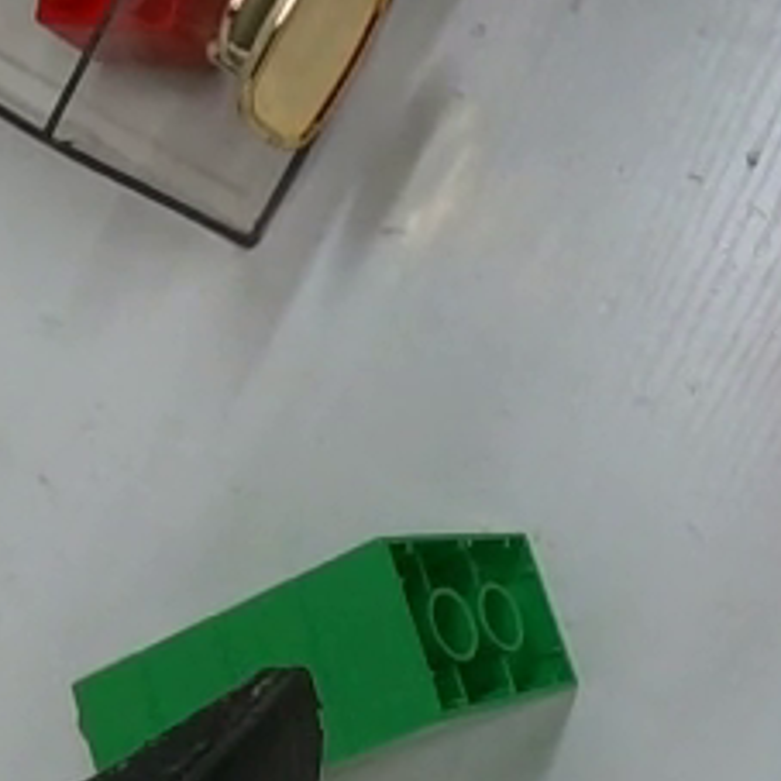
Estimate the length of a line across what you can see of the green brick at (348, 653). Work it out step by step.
Physical size ≈ 8.8 cm
Edges: (87, 738), (546, 590)
Size in pixels = √((546 - 87)² + (738 - 590)²) = 482 px
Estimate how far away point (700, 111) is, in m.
0.255
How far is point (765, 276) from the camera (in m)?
0.250
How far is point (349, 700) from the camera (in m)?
0.220
